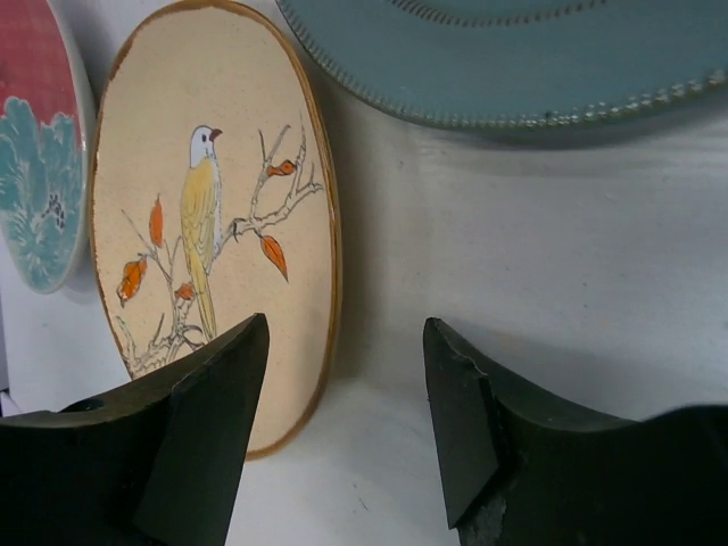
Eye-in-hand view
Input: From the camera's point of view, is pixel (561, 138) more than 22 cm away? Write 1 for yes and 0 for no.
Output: 0
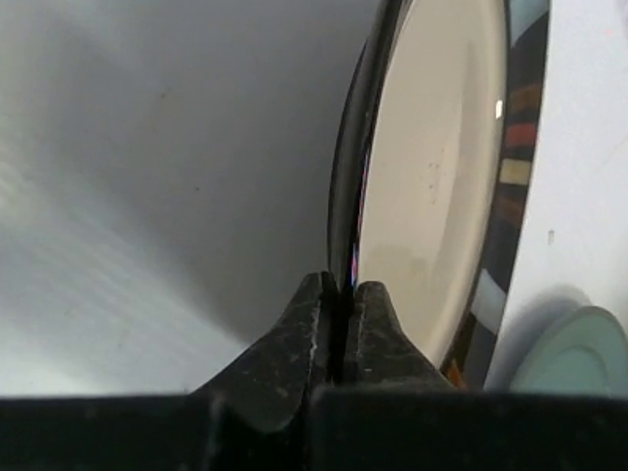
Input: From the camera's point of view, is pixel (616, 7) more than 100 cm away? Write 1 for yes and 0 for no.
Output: 0
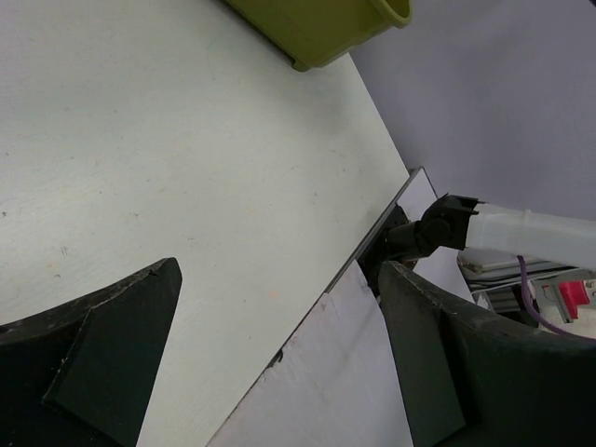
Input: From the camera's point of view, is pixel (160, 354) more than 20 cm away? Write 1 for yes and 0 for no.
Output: 0
